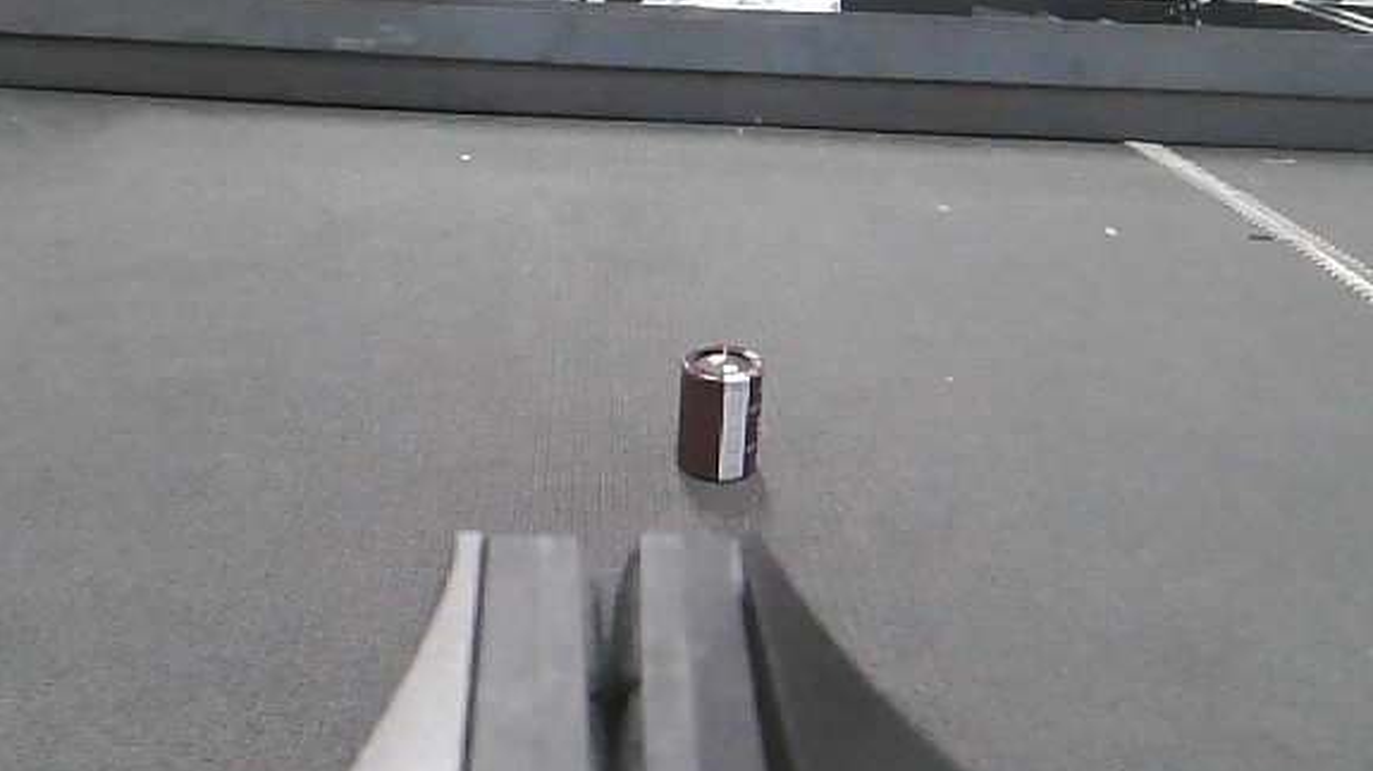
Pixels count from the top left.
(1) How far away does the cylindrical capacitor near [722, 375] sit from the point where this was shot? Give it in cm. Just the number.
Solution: 41.2
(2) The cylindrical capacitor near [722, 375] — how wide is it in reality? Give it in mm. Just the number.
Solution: 27
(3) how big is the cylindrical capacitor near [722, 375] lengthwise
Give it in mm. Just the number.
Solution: 49
